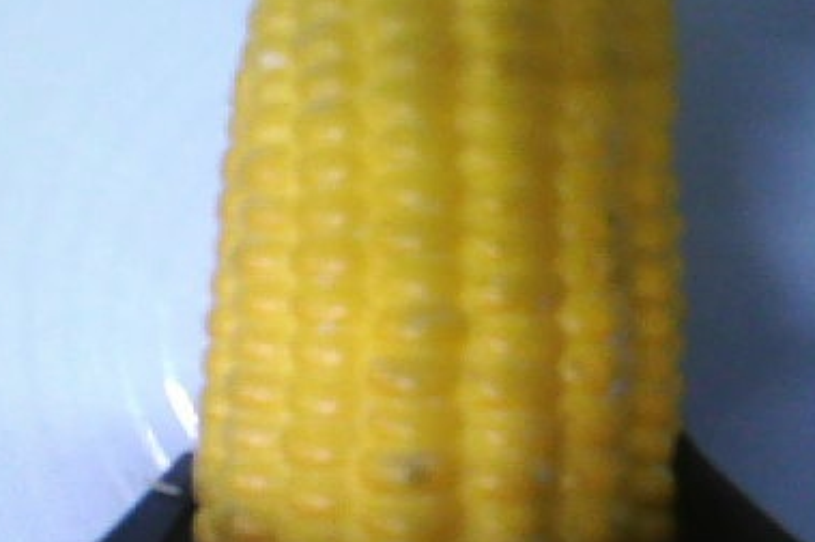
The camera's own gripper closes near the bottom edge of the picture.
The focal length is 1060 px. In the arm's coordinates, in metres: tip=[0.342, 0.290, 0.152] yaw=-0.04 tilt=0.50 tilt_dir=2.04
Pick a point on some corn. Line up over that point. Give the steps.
Corn: at (433, 532)
Where the gripper would land: (441, 523)
Error right in the image ≈ 0.008 m
Error up in the image ≈ 0.005 m
Image right, in the arm's axes = (cos(yaw), sin(yaw)) = (cos(-0.04), sin(-0.04)) = (0.999, -0.040)
Image up, in the arm's axes = (-sin(yaw), cos(yaw)) = (0.040, 0.999)
Move = error right · image right + error up · image up = 0.008 · (0.999, -0.040) + 0.005 · (0.040, 0.999) = (0.008, 0.005) m
Target = tip + move = (0.342, 0.290) + (0.008, 0.005) = (0.350, 0.295) m
Distance to move = √(0.008² + 0.005²) = 0.009 m
Already lined up (within 0.02 m)? 0.009 < 0.02, so yes
